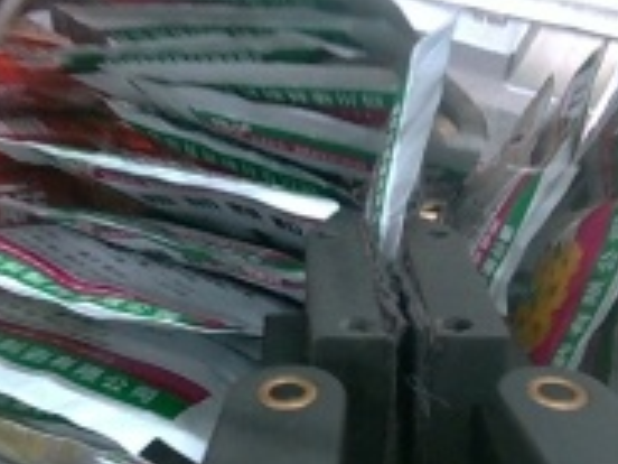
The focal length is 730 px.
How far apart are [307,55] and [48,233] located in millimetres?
59

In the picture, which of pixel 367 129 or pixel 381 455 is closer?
pixel 381 455

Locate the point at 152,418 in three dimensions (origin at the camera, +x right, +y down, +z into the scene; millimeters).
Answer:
(-20, 24, 93)

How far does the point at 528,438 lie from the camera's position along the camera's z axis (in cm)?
6.6

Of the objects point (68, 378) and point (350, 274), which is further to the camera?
point (68, 378)

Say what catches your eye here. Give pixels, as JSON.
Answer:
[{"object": "green-and-white sachets", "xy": [176, 189]}]

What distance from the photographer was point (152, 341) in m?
0.122

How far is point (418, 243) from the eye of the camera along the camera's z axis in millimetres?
99

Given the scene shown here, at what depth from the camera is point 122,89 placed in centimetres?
14.7

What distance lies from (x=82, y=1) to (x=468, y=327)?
0.347ft

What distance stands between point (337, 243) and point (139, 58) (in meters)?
0.067

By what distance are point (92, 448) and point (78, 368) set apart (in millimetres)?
26

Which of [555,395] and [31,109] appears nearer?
[555,395]

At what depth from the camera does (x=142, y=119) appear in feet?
0.494

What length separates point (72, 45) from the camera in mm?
148

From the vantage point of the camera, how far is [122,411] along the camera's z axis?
0.098 m

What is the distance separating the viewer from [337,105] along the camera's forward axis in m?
0.126

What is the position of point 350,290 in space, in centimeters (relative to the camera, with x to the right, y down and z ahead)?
(0.5, 0.7, 8.8)
